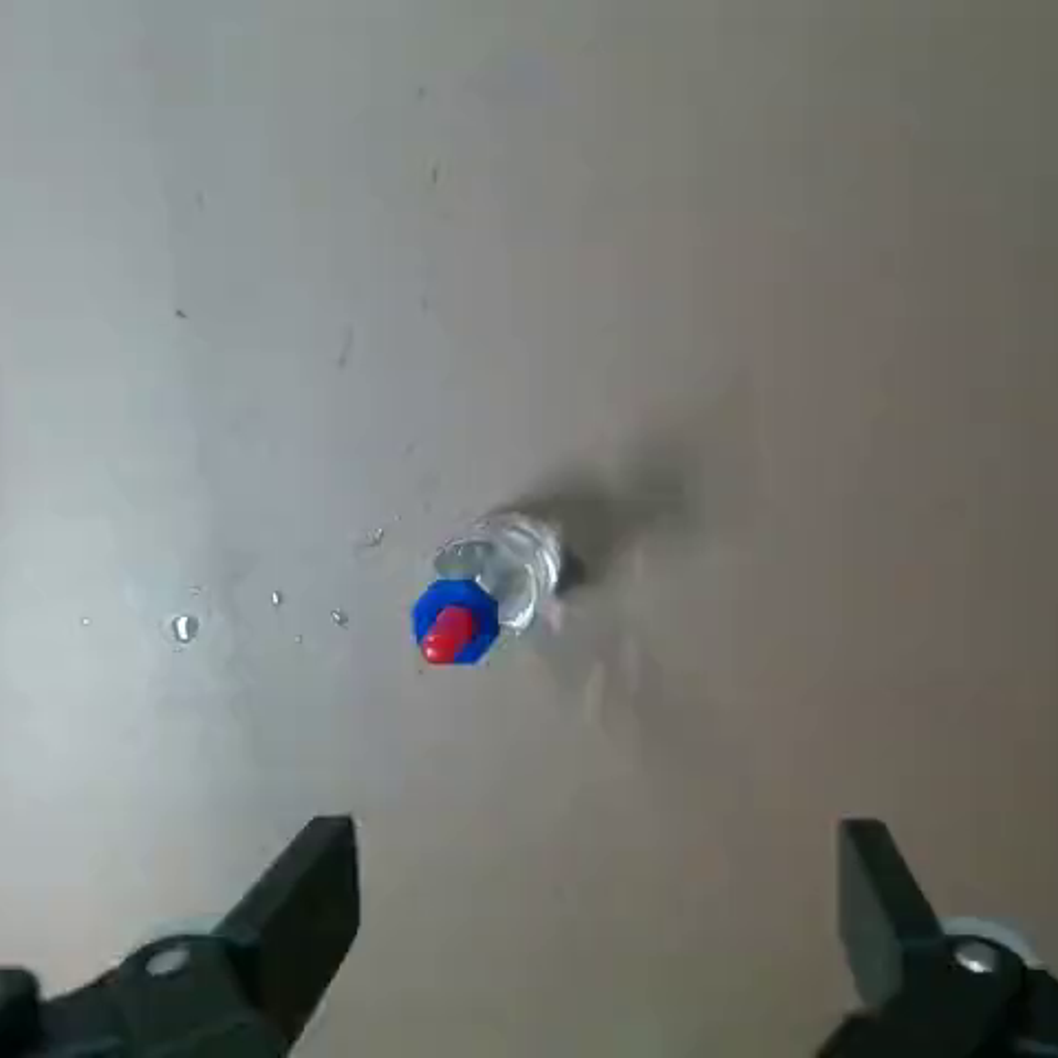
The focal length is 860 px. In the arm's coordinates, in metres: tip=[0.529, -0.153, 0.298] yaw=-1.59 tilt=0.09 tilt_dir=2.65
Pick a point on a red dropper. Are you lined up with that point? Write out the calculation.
Red dropper: pixel (455, 629)
Going straight down, the gripper lands at: (659, 528)
Error right in the image: about -0.077 m
Error up in the image: about -0.018 m
Image right, in the arm's axes = (cos(yaw), sin(yaw)) = (cos(-1.59), sin(-1.59)) = (-0.019, -1.000)
Image up, in the arm's axes = (-sin(yaw), cos(yaw)) = (1.000, -0.019)
Move = error right * image right + error up * image up = -0.077 * (-0.019, -1.000) + (-0.018) * (1.000, -0.019) = (-0.017, 0.077) m
Target = tip + move = (0.529, -0.153) + (-0.017, 0.077) = (0.512, -0.076) m
Distance to move = sqrt((-0.017)^2 + 0.077^2) = 0.079 m
Lined up (within 0.02 m)? 0.079 >= 0.02, so no
